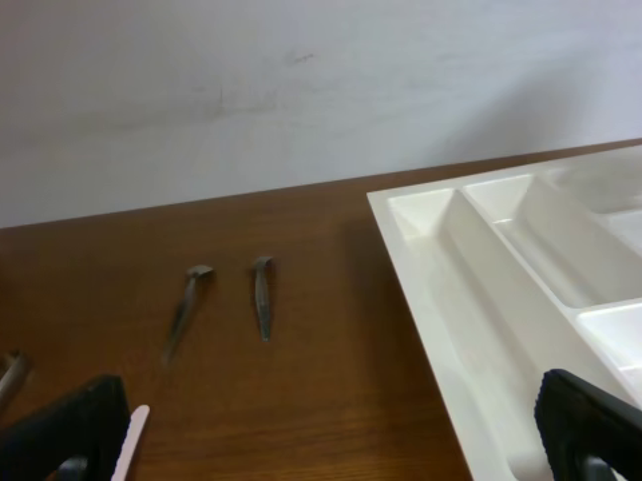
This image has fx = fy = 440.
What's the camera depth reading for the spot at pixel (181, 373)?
34.7 cm
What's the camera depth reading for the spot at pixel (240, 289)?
43.4 cm
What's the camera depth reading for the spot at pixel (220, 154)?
61.8 cm
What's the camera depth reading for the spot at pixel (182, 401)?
32.2 cm
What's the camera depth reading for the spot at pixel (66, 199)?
65.5 cm
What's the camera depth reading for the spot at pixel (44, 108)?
59.3 cm
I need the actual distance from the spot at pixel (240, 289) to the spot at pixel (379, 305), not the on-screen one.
14.2 cm
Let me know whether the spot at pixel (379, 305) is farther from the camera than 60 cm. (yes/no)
no
